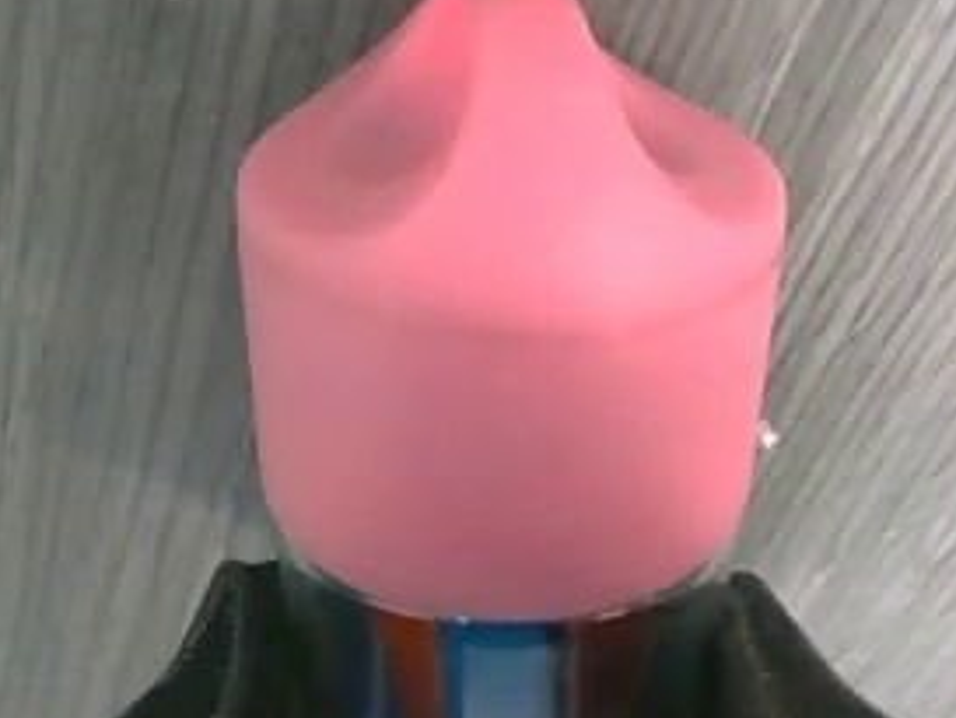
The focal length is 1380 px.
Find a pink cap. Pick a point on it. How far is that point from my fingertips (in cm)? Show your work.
Where the fingertips would meet: pixel (518, 596), depth ~ 14.9 cm
Pink cap: pixel (513, 253), depth ~ 9.7 cm
Forward = object depth - fingertip depth = 9.7 - 14.9 = -5.2 cm
Right of the fingertips ~ 0.1 cm
Down from the fingertips ~ -3.0 cm
Straight-line distance = sqrt(forward**2 + right**2 + down**2) = sqrt((-5.2)**2 + 0.1**2 + (-3.0)**2) = 6.0 cm
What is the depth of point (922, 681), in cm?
16.2
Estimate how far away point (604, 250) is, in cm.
9.8
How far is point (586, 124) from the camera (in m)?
0.10
